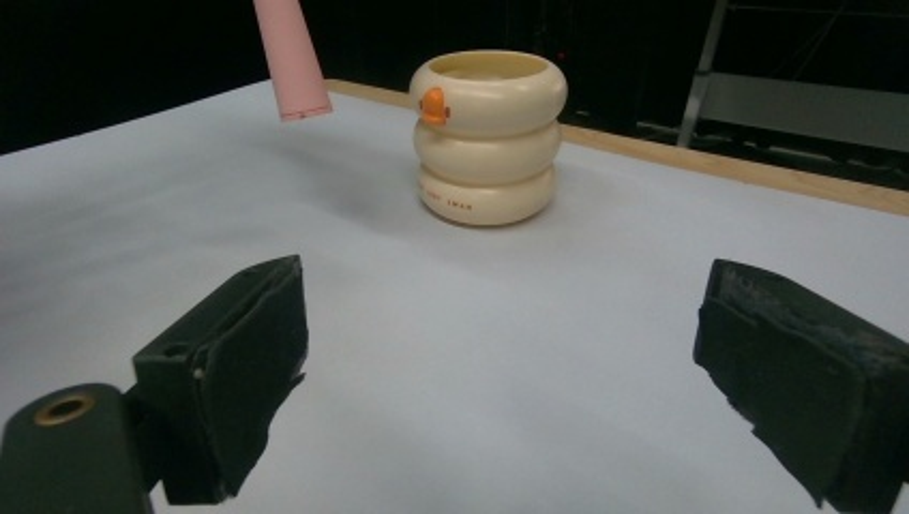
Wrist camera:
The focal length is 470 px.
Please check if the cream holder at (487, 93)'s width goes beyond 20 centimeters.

nope

